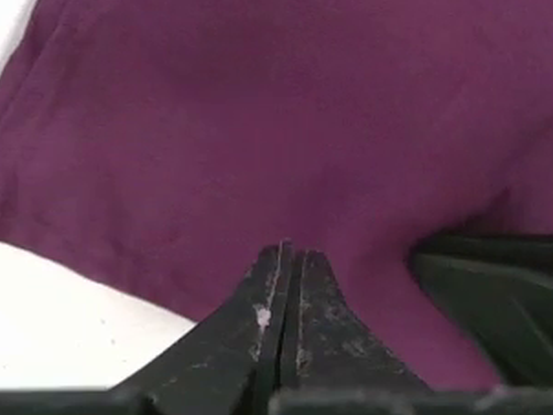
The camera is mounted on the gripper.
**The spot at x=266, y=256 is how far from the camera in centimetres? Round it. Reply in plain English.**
Roughly 14 cm from the viewpoint.

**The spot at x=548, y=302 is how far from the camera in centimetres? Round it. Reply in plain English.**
Roughly 18 cm from the viewpoint.

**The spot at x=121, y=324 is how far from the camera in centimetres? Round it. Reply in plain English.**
Roughly 23 cm from the viewpoint.

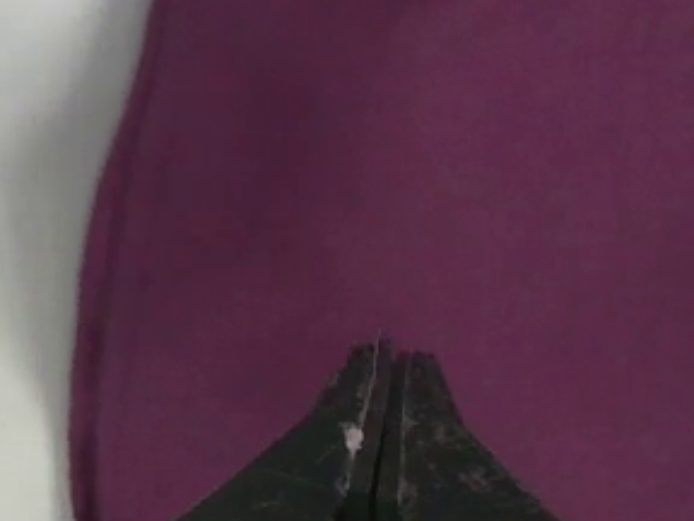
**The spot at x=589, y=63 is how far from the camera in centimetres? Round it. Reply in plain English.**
Roughly 27 cm from the viewpoint.

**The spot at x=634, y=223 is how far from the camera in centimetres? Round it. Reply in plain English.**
Roughly 29 cm from the viewpoint.

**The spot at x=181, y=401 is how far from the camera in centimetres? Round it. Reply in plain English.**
Roughly 24 cm from the viewpoint.

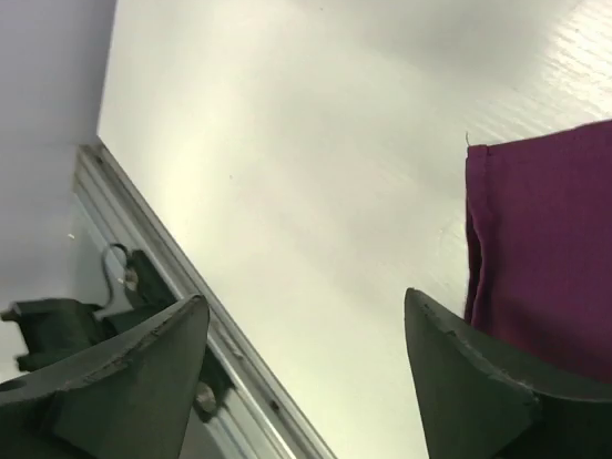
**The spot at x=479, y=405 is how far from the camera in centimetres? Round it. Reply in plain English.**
Roughly 8 cm from the viewpoint.

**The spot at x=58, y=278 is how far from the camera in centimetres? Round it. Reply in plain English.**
Roughly 71 cm from the viewpoint.

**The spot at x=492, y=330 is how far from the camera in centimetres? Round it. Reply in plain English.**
Roughly 21 cm from the viewpoint.

